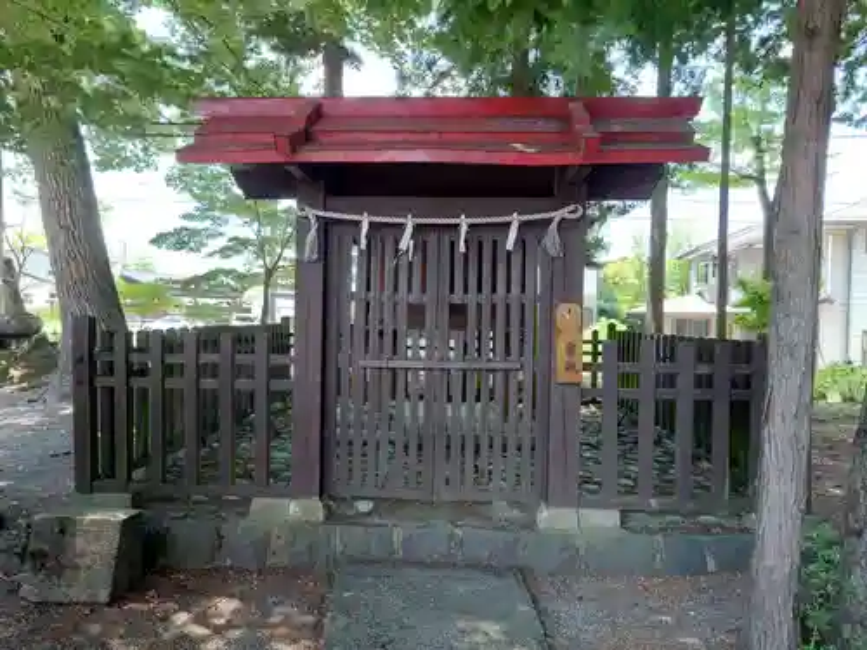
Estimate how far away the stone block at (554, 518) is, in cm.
505.5
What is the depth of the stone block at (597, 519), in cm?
507.0
